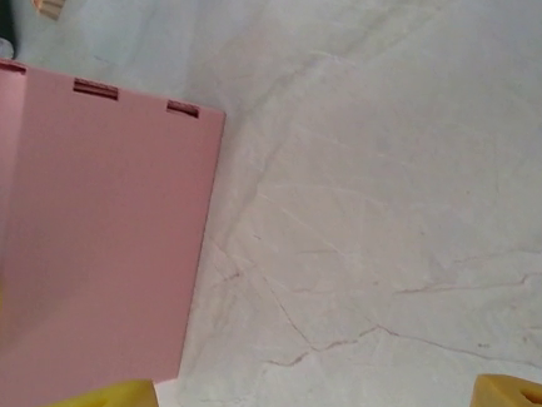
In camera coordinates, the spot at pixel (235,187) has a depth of 25.4 cm.
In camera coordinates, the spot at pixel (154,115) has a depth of 22.9 cm.
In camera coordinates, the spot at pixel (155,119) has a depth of 23.0 cm.
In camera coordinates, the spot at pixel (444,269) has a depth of 17.7 cm.
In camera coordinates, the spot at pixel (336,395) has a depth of 20.7 cm.
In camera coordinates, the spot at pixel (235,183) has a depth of 25.5 cm.
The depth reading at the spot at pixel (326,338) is 21.2 cm.
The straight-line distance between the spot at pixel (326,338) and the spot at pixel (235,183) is 9.1 cm.
